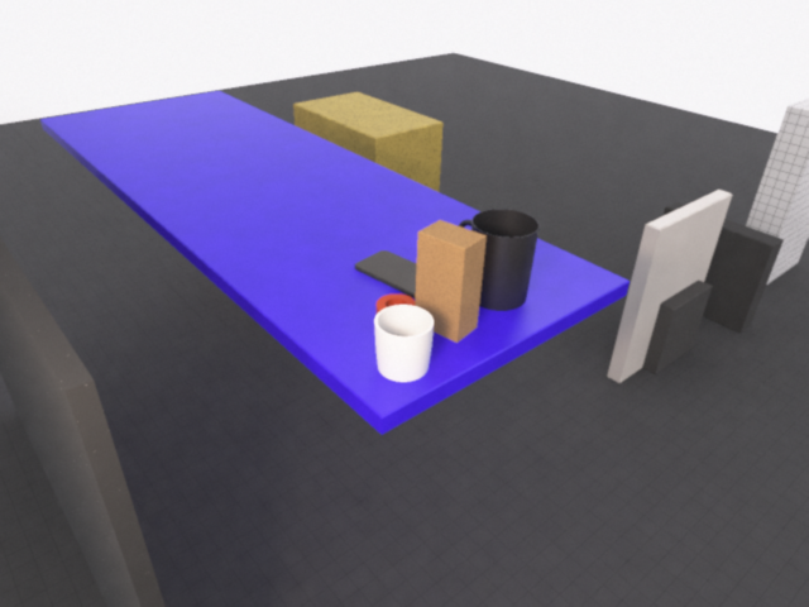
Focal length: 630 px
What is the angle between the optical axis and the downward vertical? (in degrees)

57

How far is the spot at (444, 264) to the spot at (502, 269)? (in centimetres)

11.6

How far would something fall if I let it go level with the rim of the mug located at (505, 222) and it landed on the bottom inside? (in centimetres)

12.0

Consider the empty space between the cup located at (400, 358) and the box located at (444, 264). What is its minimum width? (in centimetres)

4.9

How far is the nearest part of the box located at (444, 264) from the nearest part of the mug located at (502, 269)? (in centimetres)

4.6

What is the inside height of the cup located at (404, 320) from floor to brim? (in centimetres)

6.6

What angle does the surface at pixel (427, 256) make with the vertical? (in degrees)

0

